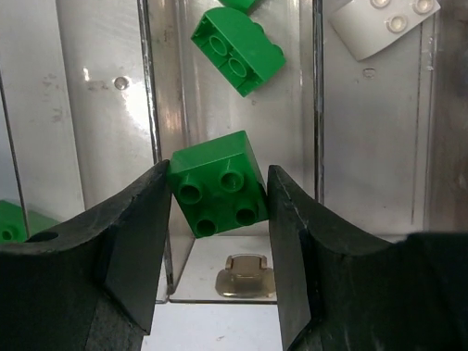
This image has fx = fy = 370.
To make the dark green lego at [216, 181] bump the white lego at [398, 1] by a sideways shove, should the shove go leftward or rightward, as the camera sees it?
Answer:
rightward
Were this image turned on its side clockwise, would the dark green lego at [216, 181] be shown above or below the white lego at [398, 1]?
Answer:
above
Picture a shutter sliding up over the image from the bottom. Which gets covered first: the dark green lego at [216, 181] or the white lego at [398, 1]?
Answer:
the dark green lego
